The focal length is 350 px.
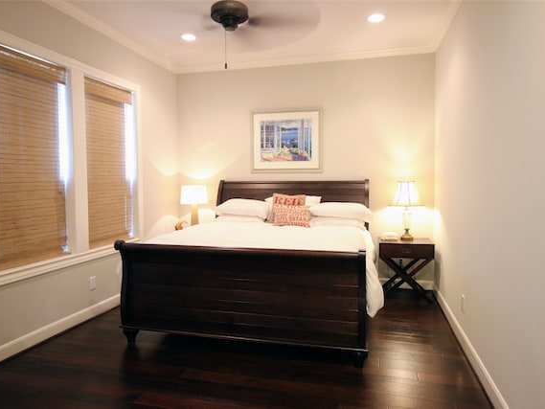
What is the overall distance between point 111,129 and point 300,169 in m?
2.15

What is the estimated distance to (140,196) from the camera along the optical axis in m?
3.88

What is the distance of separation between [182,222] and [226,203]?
740 mm

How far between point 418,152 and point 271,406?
316cm

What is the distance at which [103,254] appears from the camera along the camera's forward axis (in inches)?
133

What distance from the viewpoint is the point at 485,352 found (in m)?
2.15

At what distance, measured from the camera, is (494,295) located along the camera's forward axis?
78.9 inches

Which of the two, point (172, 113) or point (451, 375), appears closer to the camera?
point (451, 375)

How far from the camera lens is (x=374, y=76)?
13.4 ft

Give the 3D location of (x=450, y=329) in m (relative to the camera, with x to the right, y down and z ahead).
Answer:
(1.47, 1.04, 2.97)

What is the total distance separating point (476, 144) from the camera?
2362mm

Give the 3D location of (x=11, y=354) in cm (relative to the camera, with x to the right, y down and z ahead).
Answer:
(-185, 107, 247)

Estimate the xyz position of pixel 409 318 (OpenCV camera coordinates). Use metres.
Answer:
(1.23, 1.03, 3.22)

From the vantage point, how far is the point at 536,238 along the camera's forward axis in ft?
4.93

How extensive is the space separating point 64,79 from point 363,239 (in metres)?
2.89

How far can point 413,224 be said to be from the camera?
4.09 m

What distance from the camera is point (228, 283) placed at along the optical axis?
252 centimetres

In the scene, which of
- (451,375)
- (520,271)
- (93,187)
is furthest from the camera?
(93,187)

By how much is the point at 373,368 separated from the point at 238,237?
138 cm

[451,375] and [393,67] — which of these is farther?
[393,67]

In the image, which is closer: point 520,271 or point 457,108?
point 520,271

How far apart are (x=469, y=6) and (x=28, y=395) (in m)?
3.85

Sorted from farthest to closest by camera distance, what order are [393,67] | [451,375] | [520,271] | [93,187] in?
[393,67] > [93,187] > [451,375] > [520,271]
